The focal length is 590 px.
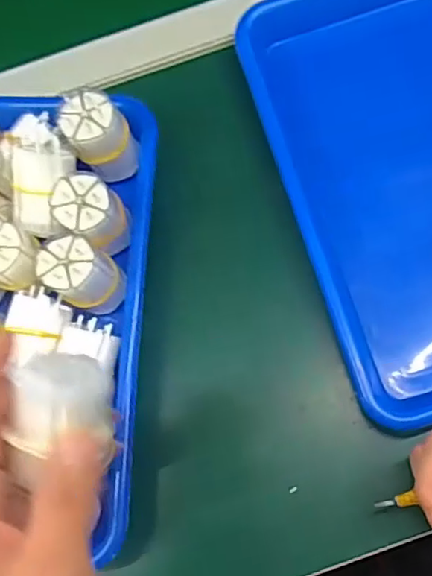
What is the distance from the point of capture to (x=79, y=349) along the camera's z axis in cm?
41.1

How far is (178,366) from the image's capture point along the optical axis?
0.453 m

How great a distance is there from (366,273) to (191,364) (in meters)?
0.147

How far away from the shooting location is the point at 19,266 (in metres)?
0.416

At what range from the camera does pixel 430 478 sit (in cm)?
30.7

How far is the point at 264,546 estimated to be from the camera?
430mm

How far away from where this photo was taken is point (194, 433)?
448mm

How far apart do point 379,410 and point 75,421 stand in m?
0.196

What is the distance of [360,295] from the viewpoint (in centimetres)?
41.6

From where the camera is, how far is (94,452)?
259 millimetres

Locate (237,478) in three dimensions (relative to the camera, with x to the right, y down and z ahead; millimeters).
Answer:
(18, 146, 442)

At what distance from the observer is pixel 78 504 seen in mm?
245

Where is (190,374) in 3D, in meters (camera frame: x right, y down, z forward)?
(-0.017, 0.067, 0.452)

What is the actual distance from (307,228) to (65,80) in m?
0.229

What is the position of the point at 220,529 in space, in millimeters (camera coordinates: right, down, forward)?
(4, 186, 440)

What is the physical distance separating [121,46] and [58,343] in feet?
0.767
